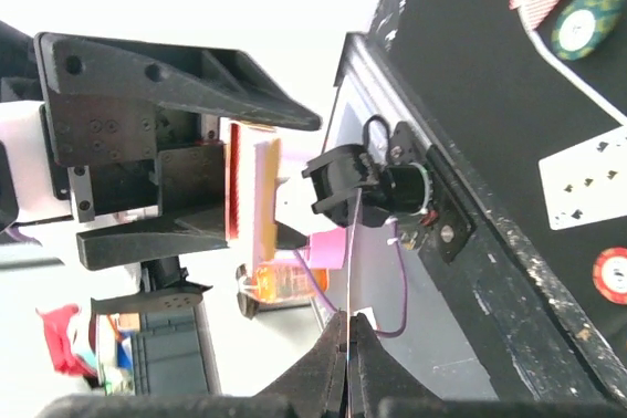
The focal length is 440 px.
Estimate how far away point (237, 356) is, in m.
2.31
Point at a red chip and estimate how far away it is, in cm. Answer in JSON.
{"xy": [620, 270], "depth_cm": 31.5}
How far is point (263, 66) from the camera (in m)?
0.68
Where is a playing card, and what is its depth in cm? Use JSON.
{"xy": [595, 181], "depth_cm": 34.0}
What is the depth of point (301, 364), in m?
0.10
